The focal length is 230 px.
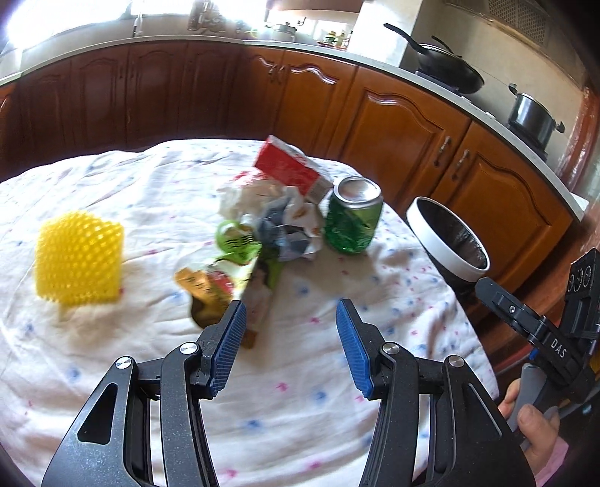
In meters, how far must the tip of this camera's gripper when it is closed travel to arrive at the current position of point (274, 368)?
0.067

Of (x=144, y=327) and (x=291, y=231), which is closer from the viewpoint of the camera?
(x=144, y=327)

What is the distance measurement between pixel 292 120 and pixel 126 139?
1.010 meters

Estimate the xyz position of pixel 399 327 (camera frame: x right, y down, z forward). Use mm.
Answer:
(116, 85, 213)

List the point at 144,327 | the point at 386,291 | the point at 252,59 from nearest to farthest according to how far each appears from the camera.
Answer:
the point at 144,327 < the point at 386,291 < the point at 252,59

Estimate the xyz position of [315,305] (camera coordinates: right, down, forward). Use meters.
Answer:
(0.025, 0.055, 0.212)

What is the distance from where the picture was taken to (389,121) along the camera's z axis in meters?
0.661

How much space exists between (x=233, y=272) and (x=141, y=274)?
0.091 m

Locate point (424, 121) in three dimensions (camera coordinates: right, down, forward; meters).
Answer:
(0.434, -0.400, 0.568)

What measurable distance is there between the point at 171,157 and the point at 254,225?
225mm

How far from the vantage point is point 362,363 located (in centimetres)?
7.3

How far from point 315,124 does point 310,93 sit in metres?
0.153

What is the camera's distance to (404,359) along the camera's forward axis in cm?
6.7

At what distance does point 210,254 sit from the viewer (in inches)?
8.74

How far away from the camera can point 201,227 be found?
24.4 cm

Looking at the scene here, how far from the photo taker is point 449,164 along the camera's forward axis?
563mm

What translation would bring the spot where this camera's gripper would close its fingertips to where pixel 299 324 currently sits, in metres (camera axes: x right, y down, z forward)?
(0.010, 0.033, 0.063)

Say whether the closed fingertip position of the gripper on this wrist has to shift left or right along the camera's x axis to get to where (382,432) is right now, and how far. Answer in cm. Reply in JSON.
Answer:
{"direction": "right", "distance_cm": 2.5}

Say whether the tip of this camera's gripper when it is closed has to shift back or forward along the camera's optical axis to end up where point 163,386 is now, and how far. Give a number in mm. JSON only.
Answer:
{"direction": "back", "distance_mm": 76}

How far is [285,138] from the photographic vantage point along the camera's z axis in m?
1.078

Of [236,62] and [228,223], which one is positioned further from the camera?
[236,62]

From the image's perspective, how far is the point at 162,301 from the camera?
0.173 m

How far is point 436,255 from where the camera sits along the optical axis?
1.021 ft

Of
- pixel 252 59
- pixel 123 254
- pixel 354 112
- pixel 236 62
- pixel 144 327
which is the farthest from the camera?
pixel 236 62

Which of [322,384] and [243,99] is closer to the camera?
[322,384]

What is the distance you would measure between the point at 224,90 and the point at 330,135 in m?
0.904

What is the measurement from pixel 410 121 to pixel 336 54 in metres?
0.417
